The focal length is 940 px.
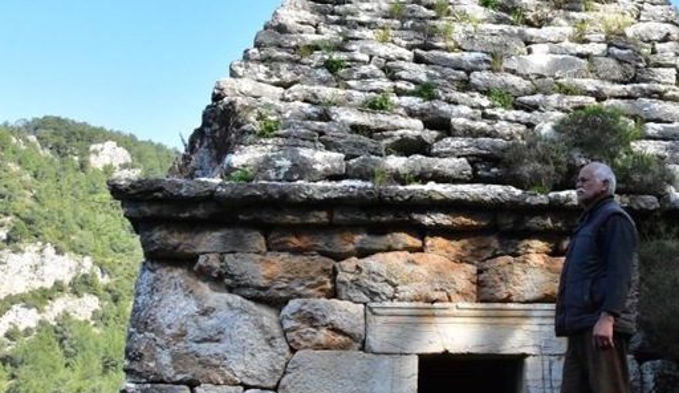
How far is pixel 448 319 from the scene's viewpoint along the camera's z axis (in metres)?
5.19

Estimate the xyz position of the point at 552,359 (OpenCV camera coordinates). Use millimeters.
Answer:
(1178, 900, 5165)

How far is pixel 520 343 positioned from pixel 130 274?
3493cm

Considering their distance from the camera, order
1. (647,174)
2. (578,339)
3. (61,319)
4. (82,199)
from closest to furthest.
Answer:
(578,339) → (647,174) → (61,319) → (82,199)

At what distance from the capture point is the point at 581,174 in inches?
187

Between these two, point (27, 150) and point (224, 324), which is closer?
point (224, 324)

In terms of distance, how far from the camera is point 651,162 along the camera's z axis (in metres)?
5.54

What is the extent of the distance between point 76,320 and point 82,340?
5.50 feet

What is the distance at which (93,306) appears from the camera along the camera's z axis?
117 ft

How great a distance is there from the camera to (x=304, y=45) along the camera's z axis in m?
6.51

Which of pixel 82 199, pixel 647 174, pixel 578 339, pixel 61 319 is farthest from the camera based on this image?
pixel 82 199

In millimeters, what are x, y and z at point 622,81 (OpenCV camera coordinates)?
(1975, -801, 6490)

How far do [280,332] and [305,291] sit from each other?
10.3 inches

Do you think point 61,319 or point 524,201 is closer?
point 524,201

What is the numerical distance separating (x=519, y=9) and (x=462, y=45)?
25.4 inches

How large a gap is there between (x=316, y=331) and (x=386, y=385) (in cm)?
48

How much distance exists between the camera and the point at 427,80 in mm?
6332

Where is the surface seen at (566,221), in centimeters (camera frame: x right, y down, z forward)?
(130, 14, 534)

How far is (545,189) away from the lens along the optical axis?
5393mm

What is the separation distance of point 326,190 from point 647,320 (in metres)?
1.89

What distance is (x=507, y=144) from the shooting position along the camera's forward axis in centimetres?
580

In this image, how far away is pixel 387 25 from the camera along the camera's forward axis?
673 cm
